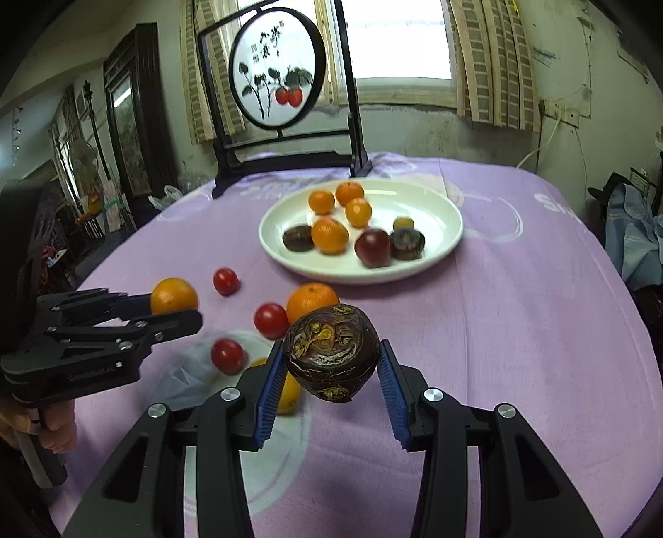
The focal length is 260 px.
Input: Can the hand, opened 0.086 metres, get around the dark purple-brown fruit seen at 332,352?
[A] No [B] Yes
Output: [B]
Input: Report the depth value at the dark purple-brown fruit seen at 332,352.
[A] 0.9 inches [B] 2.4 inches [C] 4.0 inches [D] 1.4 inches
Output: [C]
